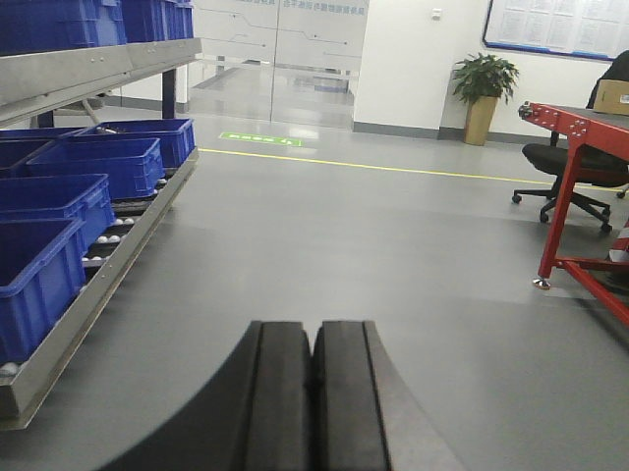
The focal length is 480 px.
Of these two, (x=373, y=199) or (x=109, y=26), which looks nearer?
(x=109, y=26)

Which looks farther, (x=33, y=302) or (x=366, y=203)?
(x=366, y=203)

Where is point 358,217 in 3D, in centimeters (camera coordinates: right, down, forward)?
(30.7, 2.3, 281.8)

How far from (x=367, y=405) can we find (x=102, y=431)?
1331 mm

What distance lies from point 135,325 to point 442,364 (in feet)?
3.382

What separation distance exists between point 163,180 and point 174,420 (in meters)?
2.042

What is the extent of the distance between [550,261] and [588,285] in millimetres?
199

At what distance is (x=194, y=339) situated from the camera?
159.1 cm

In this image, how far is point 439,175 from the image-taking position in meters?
3.916

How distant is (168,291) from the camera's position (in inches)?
72.72

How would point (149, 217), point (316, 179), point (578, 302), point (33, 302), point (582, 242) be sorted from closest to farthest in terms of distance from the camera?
point (33, 302)
point (149, 217)
point (578, 302)
point (582, 242)
point (316, 179)

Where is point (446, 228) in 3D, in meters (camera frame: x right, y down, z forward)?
(0.815, 0.085, 2.801)

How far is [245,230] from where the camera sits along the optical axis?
8.143 ft

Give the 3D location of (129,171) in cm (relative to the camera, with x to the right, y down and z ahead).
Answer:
(-64.5, -15.5, 177.3)

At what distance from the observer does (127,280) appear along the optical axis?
189.7 cm

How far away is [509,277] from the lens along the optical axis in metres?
2.271

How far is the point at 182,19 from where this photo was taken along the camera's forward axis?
2.045m

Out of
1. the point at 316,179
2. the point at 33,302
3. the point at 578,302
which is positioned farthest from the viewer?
the point at 316,179

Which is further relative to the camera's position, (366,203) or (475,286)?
(366,203)

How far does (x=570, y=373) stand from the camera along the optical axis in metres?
1.628

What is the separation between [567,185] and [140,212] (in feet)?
5.780

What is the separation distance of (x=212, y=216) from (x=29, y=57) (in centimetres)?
179.7

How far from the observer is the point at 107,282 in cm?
125.5
